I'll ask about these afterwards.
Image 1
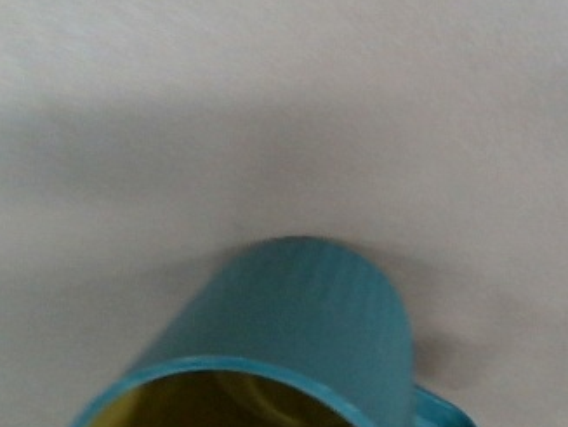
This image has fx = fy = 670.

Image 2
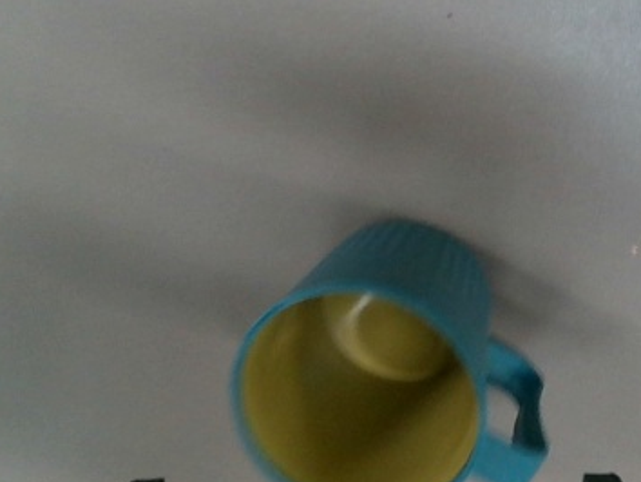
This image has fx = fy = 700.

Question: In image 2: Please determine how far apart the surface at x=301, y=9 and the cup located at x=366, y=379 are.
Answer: 15.5 cm

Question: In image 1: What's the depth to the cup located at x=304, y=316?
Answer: 16.4 cm

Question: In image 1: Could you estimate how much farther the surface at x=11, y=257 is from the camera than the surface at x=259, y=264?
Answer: 4.8 cm

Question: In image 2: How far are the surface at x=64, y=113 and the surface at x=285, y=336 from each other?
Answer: 14.8 cm

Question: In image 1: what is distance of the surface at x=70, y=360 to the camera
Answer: 25.4 cm

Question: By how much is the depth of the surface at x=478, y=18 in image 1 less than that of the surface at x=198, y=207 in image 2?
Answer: 12.6 cm

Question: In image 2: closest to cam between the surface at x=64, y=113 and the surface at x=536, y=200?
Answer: the surface at x=536, y=200

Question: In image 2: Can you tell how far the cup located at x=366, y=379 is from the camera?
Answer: 29.9 cm

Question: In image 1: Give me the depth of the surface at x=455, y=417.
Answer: 19.6 cm

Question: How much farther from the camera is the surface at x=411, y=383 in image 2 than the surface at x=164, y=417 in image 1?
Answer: 10.2 cm

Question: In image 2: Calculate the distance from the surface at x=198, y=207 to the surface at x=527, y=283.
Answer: 14.9 cm

